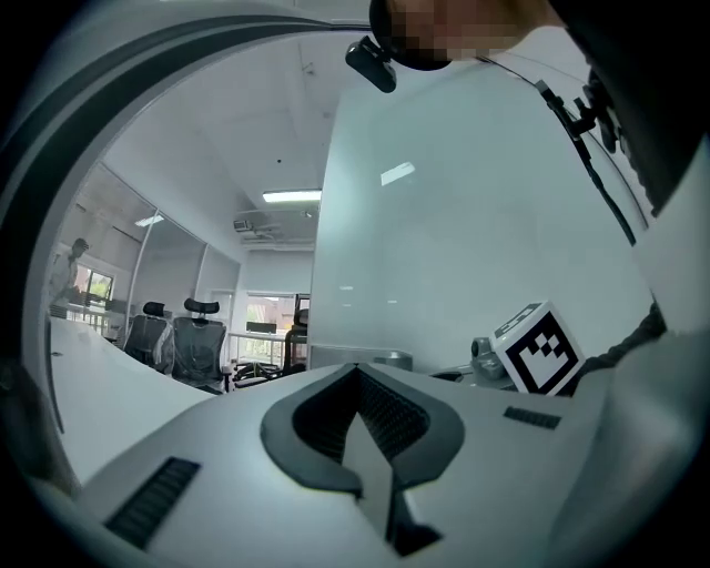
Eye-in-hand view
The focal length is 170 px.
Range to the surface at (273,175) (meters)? Around 2.773 meters.
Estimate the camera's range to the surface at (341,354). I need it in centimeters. Around 28.6 centimeters.
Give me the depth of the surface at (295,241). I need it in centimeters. Around 392.2 centimeters.
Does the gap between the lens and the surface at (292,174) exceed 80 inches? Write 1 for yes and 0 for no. 1
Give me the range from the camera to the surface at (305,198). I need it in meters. Around 2.341 meters.
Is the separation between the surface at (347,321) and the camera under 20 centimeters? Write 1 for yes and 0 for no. 0
